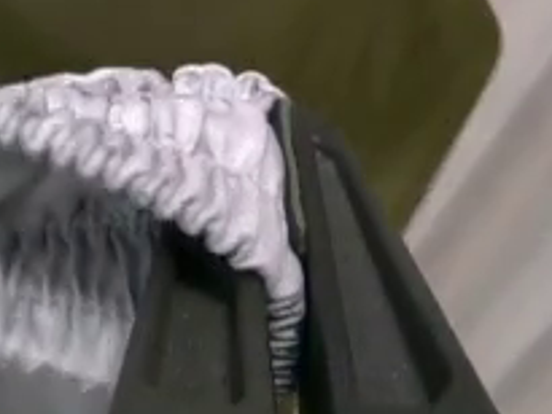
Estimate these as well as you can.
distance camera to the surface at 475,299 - 1149 millimetres
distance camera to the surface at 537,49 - 1005 millimetres
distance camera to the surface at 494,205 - 1095 millimetres
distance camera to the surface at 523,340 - 1149 millimetres
